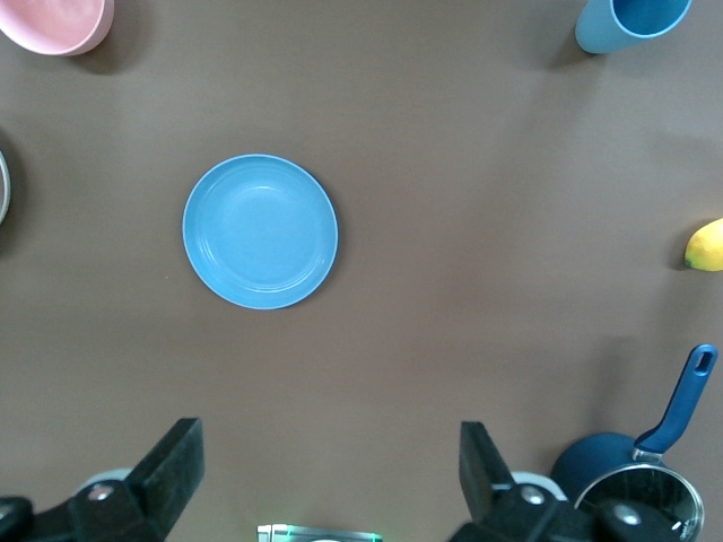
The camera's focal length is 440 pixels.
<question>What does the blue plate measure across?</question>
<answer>About 19.8 centimeters</answer>
